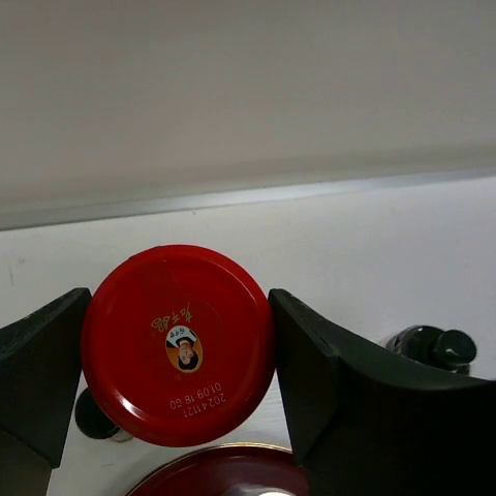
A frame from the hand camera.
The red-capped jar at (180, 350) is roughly 2.5 in across.
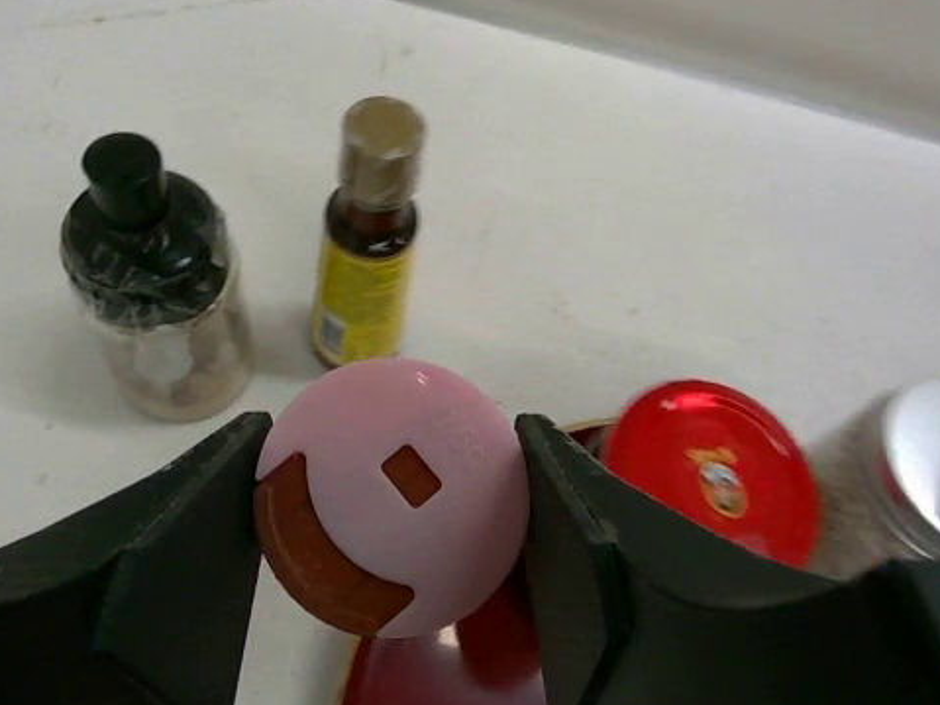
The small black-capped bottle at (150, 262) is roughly 2.2 in across.
